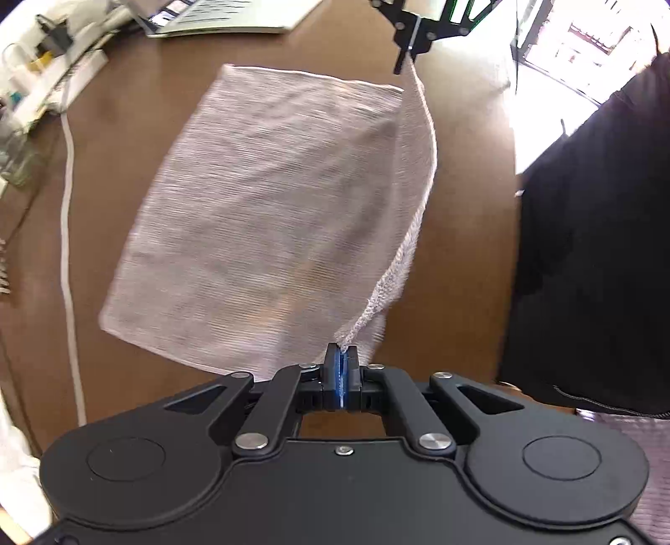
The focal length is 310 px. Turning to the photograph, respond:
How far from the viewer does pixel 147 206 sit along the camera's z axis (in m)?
0.23

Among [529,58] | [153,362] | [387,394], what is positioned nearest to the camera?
[387,394]

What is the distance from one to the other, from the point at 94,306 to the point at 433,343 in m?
0.28

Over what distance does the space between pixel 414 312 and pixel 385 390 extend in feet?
0.41

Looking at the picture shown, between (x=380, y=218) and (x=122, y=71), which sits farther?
(x=122, y=71)

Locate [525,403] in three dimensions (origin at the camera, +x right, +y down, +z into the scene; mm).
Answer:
(49, 33, 69)

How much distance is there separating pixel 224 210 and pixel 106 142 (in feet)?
0.66

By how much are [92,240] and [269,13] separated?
34.6 cm

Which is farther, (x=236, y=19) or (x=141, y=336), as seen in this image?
(x=236, y=19)

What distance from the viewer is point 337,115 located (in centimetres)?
25.3

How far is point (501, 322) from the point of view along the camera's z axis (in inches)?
8.23

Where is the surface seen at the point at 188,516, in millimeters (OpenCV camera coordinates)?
(-26, 41, 37)

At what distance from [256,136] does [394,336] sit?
7.87 inches

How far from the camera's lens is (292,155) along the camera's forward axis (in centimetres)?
24.2

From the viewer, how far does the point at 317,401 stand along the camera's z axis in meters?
0.09

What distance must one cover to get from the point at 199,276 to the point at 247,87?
197 mm

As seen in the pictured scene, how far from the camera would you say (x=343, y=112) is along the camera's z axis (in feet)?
0.83

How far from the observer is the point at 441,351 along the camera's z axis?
20.4cm

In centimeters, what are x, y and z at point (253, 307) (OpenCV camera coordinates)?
(-6.1, 2.0, 21.2)

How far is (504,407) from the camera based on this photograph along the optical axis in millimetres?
71

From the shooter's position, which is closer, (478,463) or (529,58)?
(478,463)

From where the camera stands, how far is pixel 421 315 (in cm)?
21.0

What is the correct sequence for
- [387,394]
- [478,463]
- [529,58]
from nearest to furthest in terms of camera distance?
1. [478,463]
2. [387,394]
3. [529,58]
